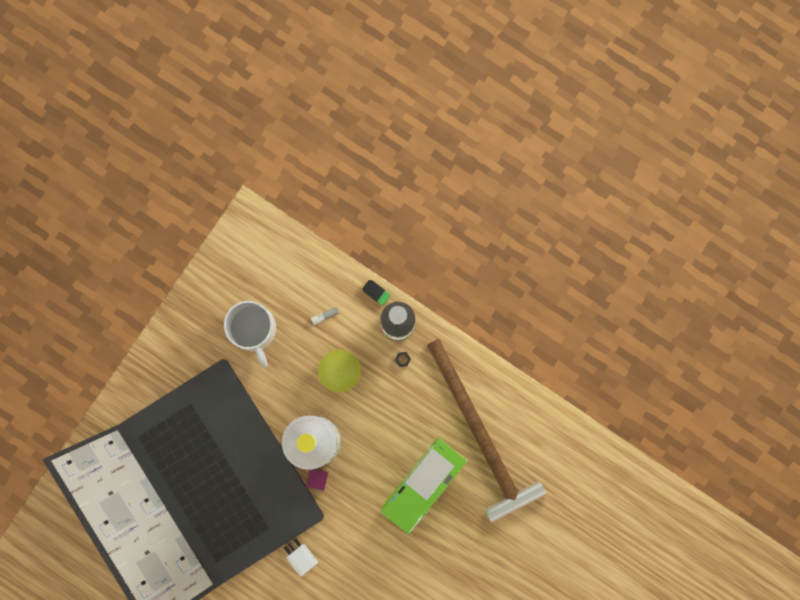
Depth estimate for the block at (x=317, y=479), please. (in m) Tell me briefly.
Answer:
Roughly 2.71 metres.
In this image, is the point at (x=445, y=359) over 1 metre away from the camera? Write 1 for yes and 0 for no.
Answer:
1
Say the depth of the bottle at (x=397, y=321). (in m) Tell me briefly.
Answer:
Roughly 2.54 metres.
